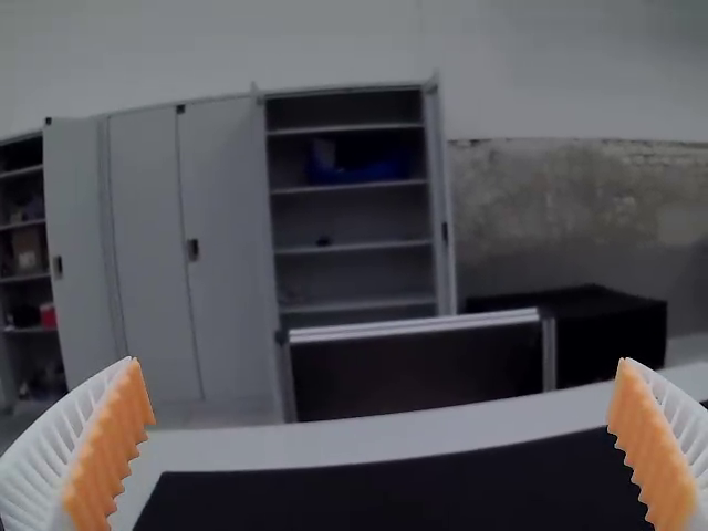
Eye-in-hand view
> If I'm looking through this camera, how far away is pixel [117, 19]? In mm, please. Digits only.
3376
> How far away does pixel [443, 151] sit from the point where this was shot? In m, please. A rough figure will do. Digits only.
3.14
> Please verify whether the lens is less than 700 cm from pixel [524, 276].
Yes
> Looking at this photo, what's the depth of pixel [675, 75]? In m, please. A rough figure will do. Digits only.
4.11
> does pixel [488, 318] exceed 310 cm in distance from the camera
No
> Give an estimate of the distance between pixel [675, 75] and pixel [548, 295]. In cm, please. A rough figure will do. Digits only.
214
